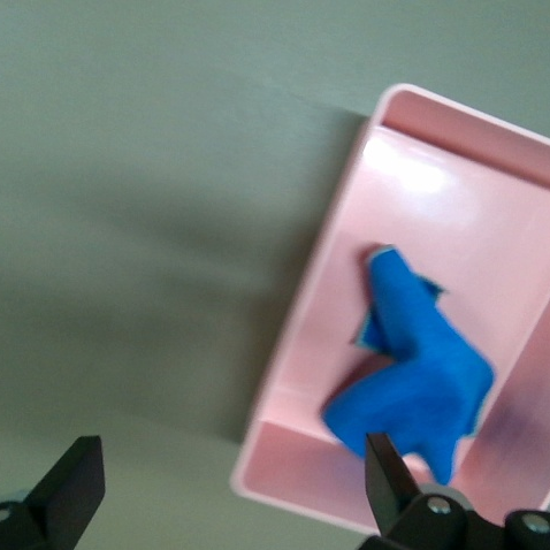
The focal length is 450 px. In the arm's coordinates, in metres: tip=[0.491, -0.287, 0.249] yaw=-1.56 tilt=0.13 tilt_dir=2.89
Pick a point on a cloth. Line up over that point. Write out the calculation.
Cloth: pixel (418, 368)
Where the gripper would land: (259, 277)
Offset right in the picture ≈ 0.125 m
Offset up in the picture ≈ -0.055 m
Picture right, in the arm's axes = (cos(yaw), sin(yaw)) = (cos(-1.56), sin(-1.56)) = (0.011, -1.000)
Picture up, in the arm's axes = (-sin(yaw), cos(yaw)) = (1.000, 0.011)
Move = offset right * picture right + offset up * picture up = 0.125 * (0.011, -1.000) + (-0.055) * (1.000, 0.011) = (-0.054, -0.126) m
Goal = tip + move = (0.491, -0.287) + (-0.054, -0.126) = (0.437, -0.413) m
Distance to move = sqrt((-0.054)^2 + (-0.126)^2) = 0.137 m
Lined up already (within 0.02 m)? 0.137 >= 0.02, so no
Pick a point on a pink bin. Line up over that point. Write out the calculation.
Pink bin: pixel (493, 220)
Where the gripper would land: (259, 277)
Offset right in the picture ≈ 0.208 m
Offset up in the picture ≈ 0.051 m
Picture right, in the arm's axes = (cos(yaw), sin(yaw)) = (cos(-1.56), sin(-1.56)) = (0.011, -1.000)
Picture up, in the arm's axes = (-sin(yaw), cos(yaw)) = (1.000, 0.011)
Move = offset right * picture right + offset up * picture up = 0.208 * (0.011, -1.000) + 0.051 * (1.000, 0.011) = (0.053, -0.207) m
Goal = tip + move = (0.491, -0.287) + (0.053, -0.207) = (0.544, -0.494) m
Distance to move = sqrt(0.053^2 + (-0.207)^2) = 0.214 m
Lined up already (within 0.02 m)? 0.214 >= 0.02, so no
